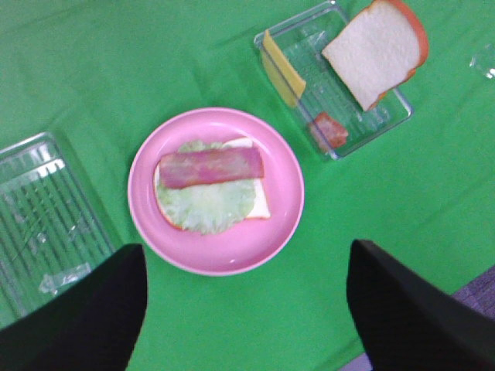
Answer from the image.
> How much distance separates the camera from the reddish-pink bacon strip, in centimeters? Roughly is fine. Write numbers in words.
forty-five centimetres
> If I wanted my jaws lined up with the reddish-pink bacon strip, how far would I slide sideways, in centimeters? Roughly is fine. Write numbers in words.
left by seven centimetres
